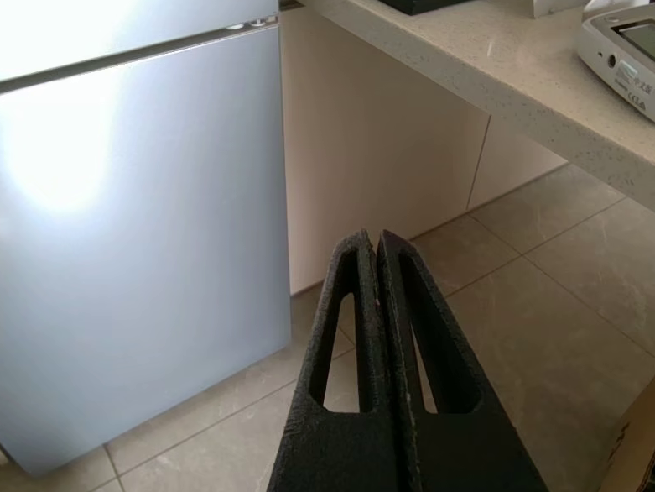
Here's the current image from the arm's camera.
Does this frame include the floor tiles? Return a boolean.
True
